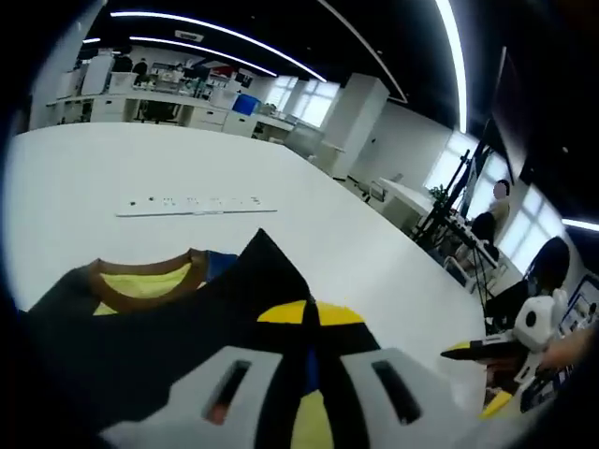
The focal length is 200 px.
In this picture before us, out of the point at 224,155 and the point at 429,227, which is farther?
the point at 429,227

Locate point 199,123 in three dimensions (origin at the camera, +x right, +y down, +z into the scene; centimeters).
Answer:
(-115.2, -102.5, 169.2)

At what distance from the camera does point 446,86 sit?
2.385 meters

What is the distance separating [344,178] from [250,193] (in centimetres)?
453.4

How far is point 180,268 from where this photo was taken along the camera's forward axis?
175 mm

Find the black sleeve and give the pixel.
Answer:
(267, 267)

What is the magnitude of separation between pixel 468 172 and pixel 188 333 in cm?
91.7

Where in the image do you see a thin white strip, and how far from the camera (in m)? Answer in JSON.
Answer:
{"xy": [192, 201], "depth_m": 0.289}

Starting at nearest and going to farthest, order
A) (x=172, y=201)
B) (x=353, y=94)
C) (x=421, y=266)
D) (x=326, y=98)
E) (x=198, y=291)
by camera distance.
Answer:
(x=198, y=291) → (x=172, y=201) → (x=421, y=266) → (x=353, y=94) → (x=326, y=98)

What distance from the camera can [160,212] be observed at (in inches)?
9.01

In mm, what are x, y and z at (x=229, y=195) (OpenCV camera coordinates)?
(-150, -45, 358)

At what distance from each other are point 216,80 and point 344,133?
422.4 centimetres

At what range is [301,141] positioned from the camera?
2.460m

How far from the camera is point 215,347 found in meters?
0.120

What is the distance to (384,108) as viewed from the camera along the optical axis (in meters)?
4.591

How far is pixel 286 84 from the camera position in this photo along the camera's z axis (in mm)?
5865

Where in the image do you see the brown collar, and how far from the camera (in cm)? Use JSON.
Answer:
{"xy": [150, 274], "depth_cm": 14.7}

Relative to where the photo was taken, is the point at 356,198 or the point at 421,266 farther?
the point at 356,198

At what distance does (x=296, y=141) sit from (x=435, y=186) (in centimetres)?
354.8

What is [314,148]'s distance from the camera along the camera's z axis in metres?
2.499
